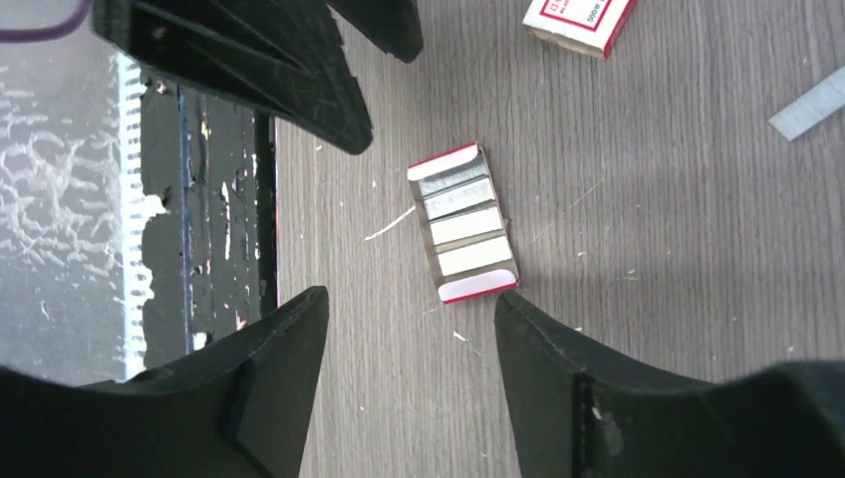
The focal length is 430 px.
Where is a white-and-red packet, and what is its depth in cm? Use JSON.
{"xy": [579, 24], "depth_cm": 18.6}
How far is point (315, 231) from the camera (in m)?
0.254
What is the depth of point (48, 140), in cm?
34.9
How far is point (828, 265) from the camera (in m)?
0.163
